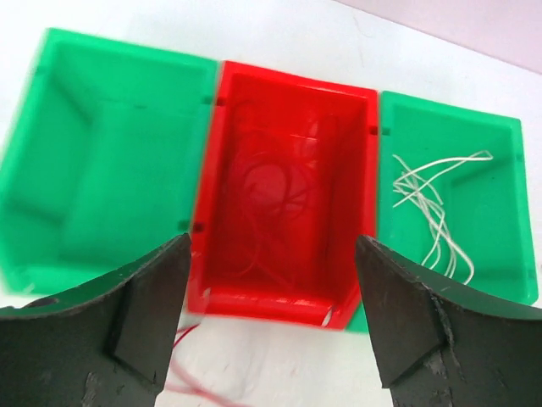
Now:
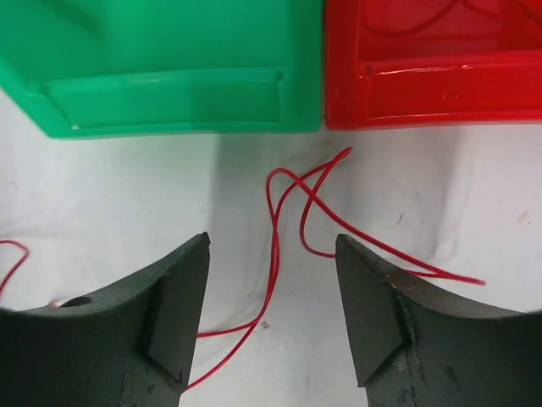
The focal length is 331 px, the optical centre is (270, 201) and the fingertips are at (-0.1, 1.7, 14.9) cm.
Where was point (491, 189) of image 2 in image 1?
[277, 355]
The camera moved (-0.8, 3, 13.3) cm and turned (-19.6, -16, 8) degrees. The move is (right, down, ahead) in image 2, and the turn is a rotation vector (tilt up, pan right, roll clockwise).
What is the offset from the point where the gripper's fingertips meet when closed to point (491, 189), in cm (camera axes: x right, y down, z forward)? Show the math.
Match in image 1: (277, 355)
Lens distortion: small
Corrected for the turn = (277, 355) rotated by (19.6, 16, -8) degrees = (381, 227)
Disparity in x = 381 - 491 = -110 px
Pixels from centre = 381 - 270 = 111 px
Depth = (focal length * move right - pixels from centre * move ahead) / disparity = (331 * (-0.8) - 111 * 13.3) / (-110) = (-264.8 - 1476.3) / (-110) = -1741.1 / (-110) = 15.8 cm
Right of the camera ~ 10.8 cm
Down from the camera ~ -0.5 cm
Offset = (right, down, depth) - fingertips = (10.8, -0.5, 15.8) - (-0.1, 1.7, 14.9) = (10.9, -2.2, 0.9) cm
Would the fingertips close on that exact spot? no
